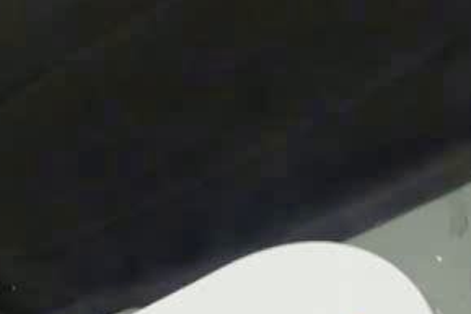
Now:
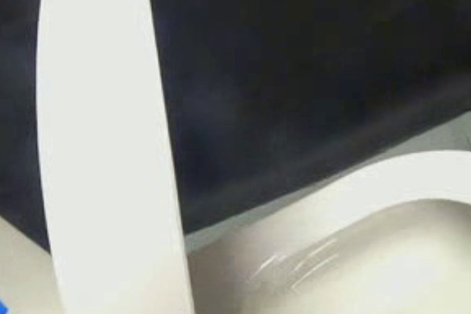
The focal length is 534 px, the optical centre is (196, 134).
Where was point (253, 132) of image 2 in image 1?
[242, 204]
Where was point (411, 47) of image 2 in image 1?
[404, 116]
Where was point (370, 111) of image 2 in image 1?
[365, 181]
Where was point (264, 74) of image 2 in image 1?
[246, 149]
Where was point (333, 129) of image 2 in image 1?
[326, 200]
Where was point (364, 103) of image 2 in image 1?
[357, 174]
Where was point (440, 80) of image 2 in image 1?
[441, 147]
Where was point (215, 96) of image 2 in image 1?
[199, 172]
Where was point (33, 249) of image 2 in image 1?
out of view
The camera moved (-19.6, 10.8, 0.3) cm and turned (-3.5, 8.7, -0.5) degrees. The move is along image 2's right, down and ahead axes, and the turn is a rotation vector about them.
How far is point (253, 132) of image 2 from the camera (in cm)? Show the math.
Match in image 1: (242, 204)
Lens distortion: too large to triangulate
Depth by eye ≈ 113.4 cm
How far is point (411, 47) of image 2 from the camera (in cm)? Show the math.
Match in image 1: (404, 116)
Lens distortion: too large to triangulate
Depth by eye ≈ 105.3 cm
